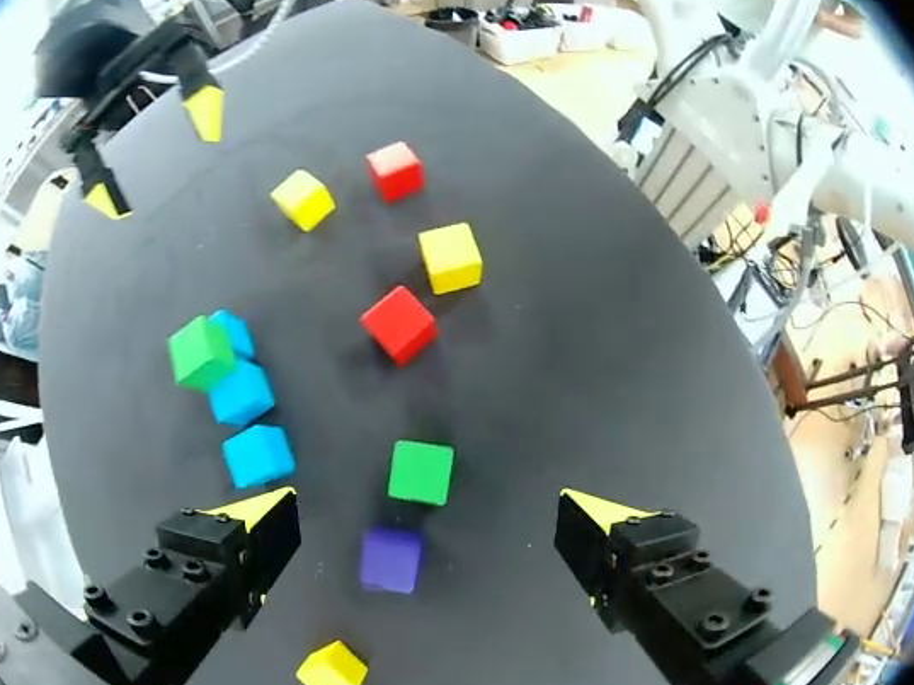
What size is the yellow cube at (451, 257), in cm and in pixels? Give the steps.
Physical size ≈ 3.9 cm
Endpoints: (444, 228), (460, 289)
Apparent size = √((460 - 444)² + (289 - 228)²) = 63 px
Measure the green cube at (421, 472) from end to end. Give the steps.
Physical size ≈ 3.0 cm
Endpoints: (392, 467), (449, 477)
Apparent size = √((449 - 392)² + (477 - 467)²) = 58 px
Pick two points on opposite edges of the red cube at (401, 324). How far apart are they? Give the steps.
Physical size ≈ 3.2 cm
Endpoints: (380, 343), (423, 305)
Apparent size = √((423 - 380)² + (343 - 305)²) = 57 px
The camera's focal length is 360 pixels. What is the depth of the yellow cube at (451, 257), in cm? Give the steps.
Distance from the camera = focal length × physical size / apparent size = 360 × 3.9 / 63 = 22.3 cm
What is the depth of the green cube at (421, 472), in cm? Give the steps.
Distance from the camera = focal length × physical size / apparent size = 360 × 3.0 / 58 = 18.6 cm
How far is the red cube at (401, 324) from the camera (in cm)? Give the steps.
Distance from the camera = focal length × physical size / apparent size = 360 × 3.2 / 57 = 20.2 cm
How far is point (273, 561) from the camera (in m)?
0.08
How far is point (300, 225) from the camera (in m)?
0.25
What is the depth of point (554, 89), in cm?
122.6
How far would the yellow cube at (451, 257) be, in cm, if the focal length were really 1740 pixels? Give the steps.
Distance from the camera = focal length × physical size / apparent size = 1740 × 3.9 / 63 = 107.7 cm
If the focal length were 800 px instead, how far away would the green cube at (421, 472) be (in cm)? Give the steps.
Distance from the camera = focal length × physical size / apparent size = 800 × 3.0 / 58 = 41.4 cm
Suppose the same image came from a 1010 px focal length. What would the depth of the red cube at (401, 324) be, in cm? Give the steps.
Distance from the camera = focal length × physical size / apparent size = 1010 × 3.2 / 57 = 56.7 cm
